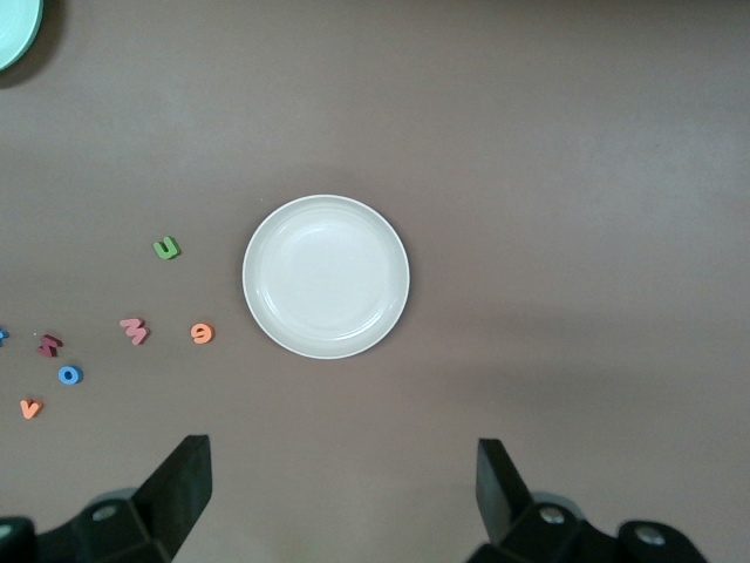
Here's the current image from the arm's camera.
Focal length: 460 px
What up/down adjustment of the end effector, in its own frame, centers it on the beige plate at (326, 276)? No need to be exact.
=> up by 0.02 m
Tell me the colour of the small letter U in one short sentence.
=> The letter U is green.
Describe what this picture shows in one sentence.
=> A white plate sits on a plain grey-brown surface with several small colourful letters scattered to its left, part of a pale turquoise object in the top left corner, and two black gripper parts at the bottom edge.
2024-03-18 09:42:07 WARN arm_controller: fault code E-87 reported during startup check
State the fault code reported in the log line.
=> E-87
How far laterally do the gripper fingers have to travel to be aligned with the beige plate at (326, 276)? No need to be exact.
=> left by 0.05 m
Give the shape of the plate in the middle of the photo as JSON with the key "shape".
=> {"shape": "round"}
